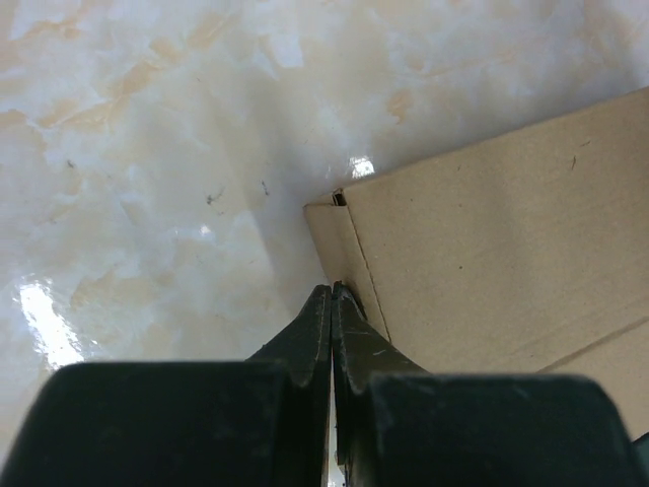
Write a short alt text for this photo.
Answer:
A dark two-fingered gripper reaches the edge of a brown cardboard box on a shiny marbled surface.
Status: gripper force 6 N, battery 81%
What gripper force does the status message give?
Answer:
The gripper force is 6 N.
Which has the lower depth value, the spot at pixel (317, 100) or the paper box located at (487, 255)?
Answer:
the paper box located at (487, 255)
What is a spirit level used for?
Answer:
A spirit level is used to check whether a surface is perfectly horizontal or vertical.
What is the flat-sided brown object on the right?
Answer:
It is a cardboard box.
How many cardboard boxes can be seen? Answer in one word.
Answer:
One
